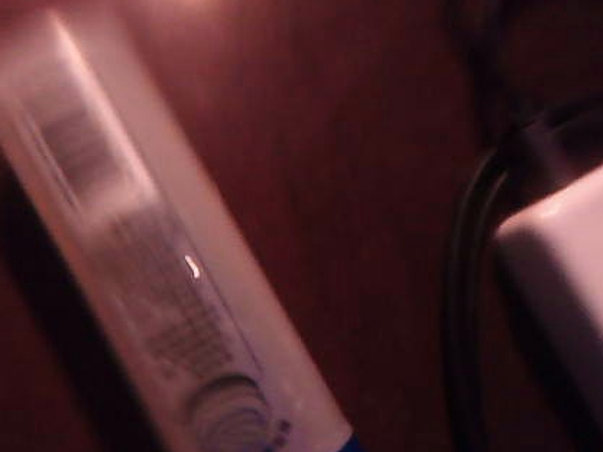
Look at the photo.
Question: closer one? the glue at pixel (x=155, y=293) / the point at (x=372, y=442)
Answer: glue at pixel (x=155, y=293)

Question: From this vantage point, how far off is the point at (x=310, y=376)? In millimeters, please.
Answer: 144

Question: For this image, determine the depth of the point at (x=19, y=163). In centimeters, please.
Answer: 14.1

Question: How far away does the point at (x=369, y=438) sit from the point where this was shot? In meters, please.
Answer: 0.172

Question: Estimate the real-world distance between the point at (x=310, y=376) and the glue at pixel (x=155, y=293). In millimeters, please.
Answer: 38

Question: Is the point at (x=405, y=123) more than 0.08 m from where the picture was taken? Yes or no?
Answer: yes

